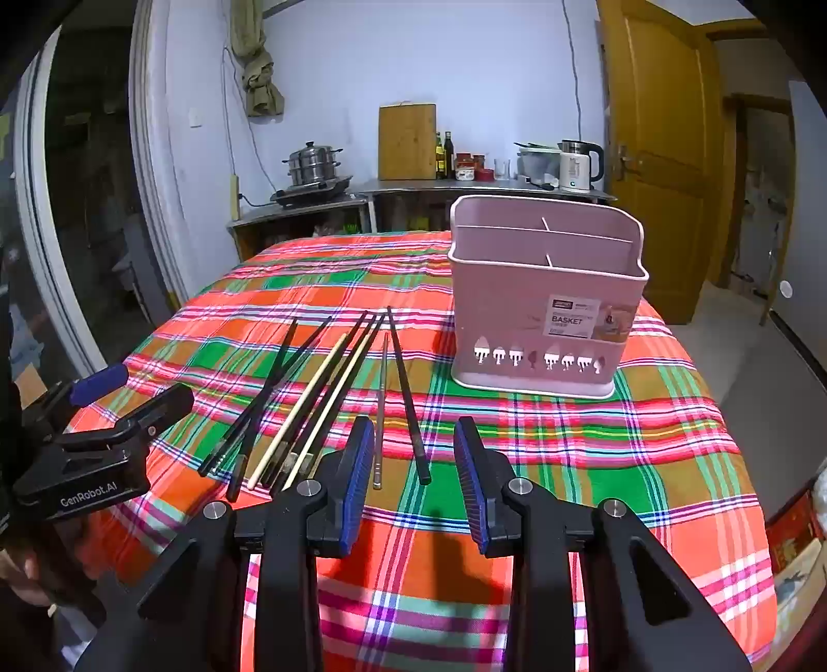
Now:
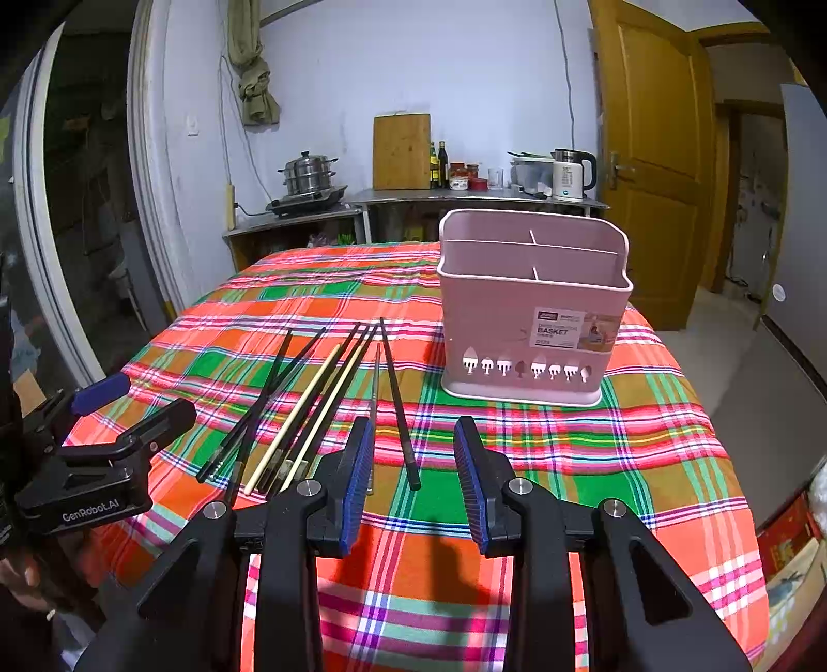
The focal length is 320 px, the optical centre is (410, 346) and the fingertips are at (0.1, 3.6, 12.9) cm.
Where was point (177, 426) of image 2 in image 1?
[175, 411]
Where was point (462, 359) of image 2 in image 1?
[473, 348]
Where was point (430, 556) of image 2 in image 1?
[433, 554]
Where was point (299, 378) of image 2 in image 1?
[304, 368]
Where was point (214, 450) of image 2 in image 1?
[217, 443]
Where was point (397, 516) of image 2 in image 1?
[406, 511]
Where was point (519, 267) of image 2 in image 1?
[533, 254]
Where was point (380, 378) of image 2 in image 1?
[387, 368]
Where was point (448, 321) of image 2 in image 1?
[459, 309]
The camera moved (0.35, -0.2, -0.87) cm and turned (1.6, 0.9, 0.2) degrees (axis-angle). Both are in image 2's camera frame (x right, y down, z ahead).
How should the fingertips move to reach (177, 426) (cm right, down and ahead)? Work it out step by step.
Match in image 1: (175, 411)
Lens distortion: too large to triangulate
Estimated depth ≈ 13.2 cm
Right of the camera ≈ -12.3 cm
Down from the camera ≈ 4.2 cm
From the fingertips = (right, down, depth) - fingertips = (-12.3, 4.2, 13.2) - (0.1, 3.6, 12.9) = (-12.4, 0.6, 0.3) cm
Would closing now pinch that exact spot? no
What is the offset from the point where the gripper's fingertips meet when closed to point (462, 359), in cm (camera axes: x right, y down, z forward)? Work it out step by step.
Match in image 1: (473, 348)
Lens distortion: small
Corrected for the turn = (473, 348) rotated by (-1.6, -0.9, -0.2) degrees = (468, 357)
Shift in x = 468 - 462 = 6 px, too small to triangulate
Estimated depth ≈ 25.3 cm
Right of the camera = (x - centre x) · depth / focal length = (462 - 410) · 25.3 / 320 = 4.1 cm
Down from the camera = (y - centre y) · depth / focal length = (359 - 346) · 25.3 / 320 = 1.0 cm
From the fingertips = (right, down, depth) - fingertips = (4.1, 1.0, 25.3) - (0.1, 3.6, 12.9) = (4.0, -2.6, 12.4) cm
Would closing now pinch that exact spot? no
